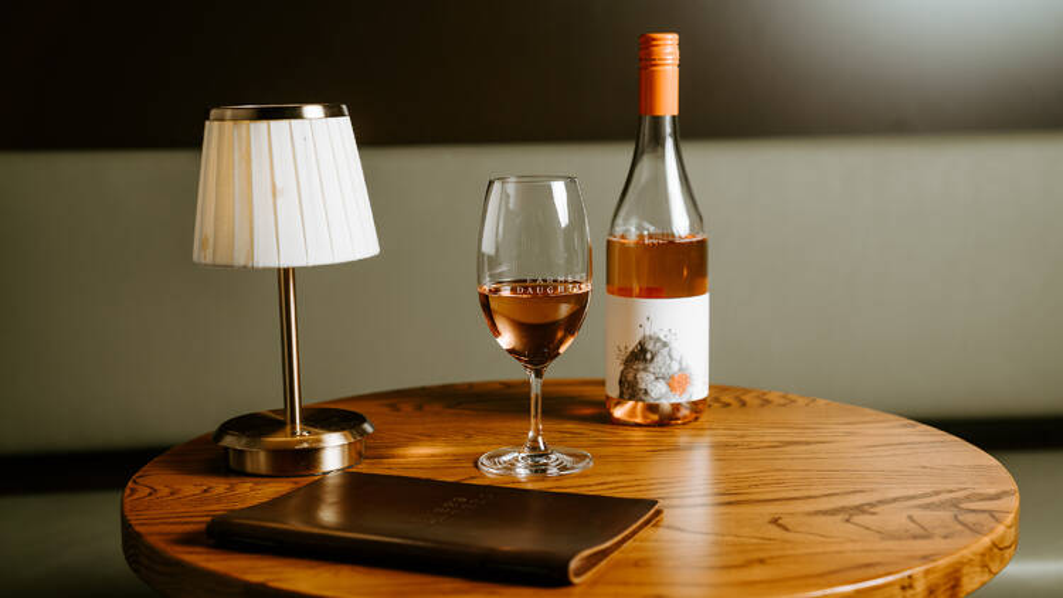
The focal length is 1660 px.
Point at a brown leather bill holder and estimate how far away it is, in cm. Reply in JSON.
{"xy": [441, 527], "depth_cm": 99.1}
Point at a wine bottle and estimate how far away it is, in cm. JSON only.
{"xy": [656, 265], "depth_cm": 127.6}
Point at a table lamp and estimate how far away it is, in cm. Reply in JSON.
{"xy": [284, 228], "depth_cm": 113.4}
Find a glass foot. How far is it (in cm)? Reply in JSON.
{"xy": [533, 462], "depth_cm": 115.0}
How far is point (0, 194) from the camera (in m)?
1.68
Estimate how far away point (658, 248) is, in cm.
128.1
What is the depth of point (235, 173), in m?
1.14
